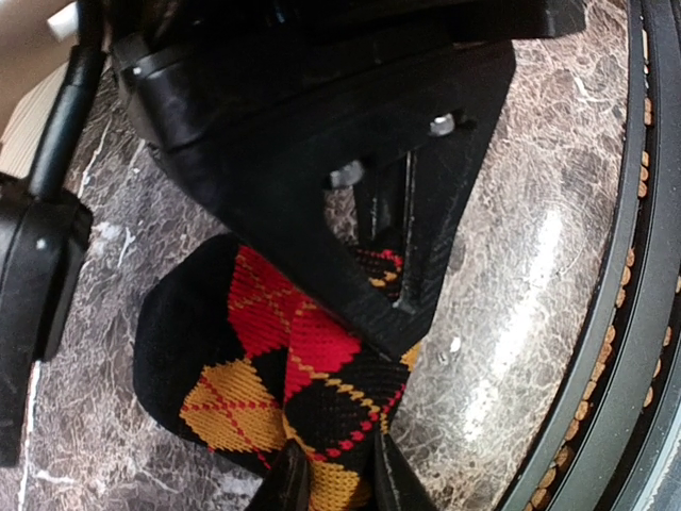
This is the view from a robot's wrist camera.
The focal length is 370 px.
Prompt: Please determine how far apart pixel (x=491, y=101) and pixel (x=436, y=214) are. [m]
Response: 0.026

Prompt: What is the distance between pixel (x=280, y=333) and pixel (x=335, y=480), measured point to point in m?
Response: 0.048

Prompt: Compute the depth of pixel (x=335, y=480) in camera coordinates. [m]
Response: 0.075

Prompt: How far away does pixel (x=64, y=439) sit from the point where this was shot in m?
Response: 0.127

